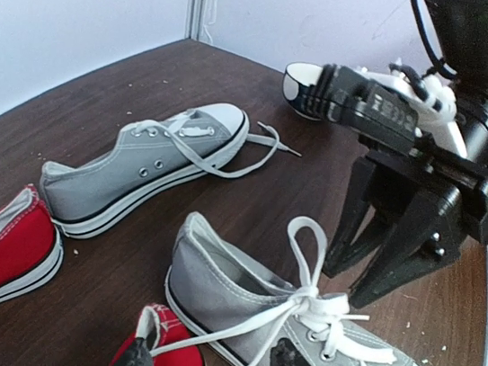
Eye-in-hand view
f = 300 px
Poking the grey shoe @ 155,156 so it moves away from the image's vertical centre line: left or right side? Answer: Right.
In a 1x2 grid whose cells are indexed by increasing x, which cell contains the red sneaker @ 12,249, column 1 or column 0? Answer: Column 0.
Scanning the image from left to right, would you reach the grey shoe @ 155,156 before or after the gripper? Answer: Before.
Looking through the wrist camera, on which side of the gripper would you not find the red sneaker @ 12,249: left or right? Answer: Right.
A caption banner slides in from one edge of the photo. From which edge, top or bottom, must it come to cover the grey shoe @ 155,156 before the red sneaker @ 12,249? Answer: Top.
